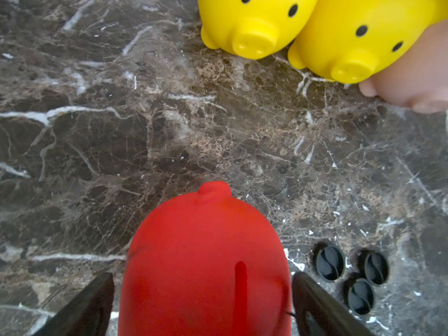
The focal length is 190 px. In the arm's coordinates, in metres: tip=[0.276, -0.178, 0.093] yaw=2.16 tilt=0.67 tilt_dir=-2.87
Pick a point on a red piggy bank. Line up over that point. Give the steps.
Red piggy bank: at (205, 264)
Going straight down, the gripper lands at: (201, 283)
Error right in the picture ≈ -0.001 m
Error up in the picture ≈ 0.010 m
Picture right, in the arm's axes = (cos(yaw), sin(yaw)) = (cos(2.16), sin(2.16)) = (-0.556, 0.831)
Picture up, in the arm's axes = (-sin(yaw), cos(yaw)) = (-0.831, -0.556)
Move = error right × picture right + error up × picture up = -0.001 × (-0.556, 0.831) + 0.010 × (-0.831, -0.556) = (-0.008, -0.006) m
New position = tip + move = (0.276, -0.178) + (-0.008, -0.006) = (0.268, -0.184) m
Distance to move = √((-0.008)² + (-0.006)²) = 0.010 m
Already lined up (within 0.02 m)? 0.010 < 0.02, so yes
